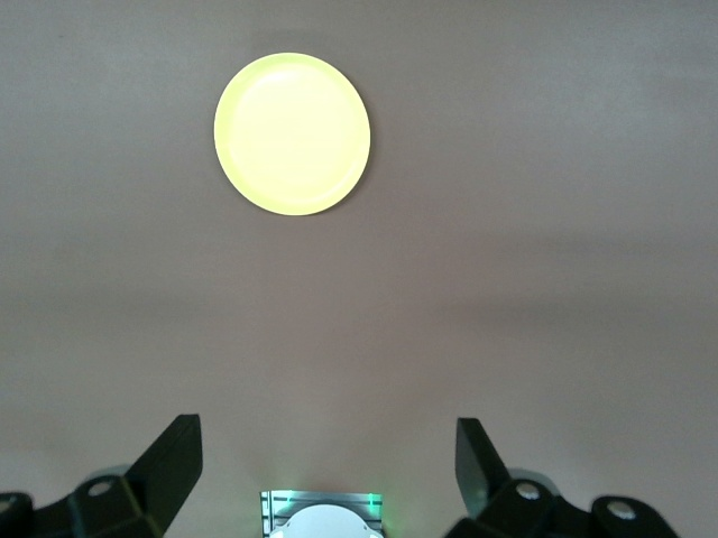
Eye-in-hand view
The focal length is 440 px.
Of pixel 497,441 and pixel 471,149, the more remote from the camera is pixel 497,441.
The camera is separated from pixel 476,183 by 54.3 centimeters.
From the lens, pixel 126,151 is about 53.8 centimeters away.
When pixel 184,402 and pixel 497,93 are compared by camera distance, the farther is pixel 184,402.
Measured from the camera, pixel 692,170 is 53.4 centimeters away.
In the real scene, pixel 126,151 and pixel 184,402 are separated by 36.5 centimeters, point to point.
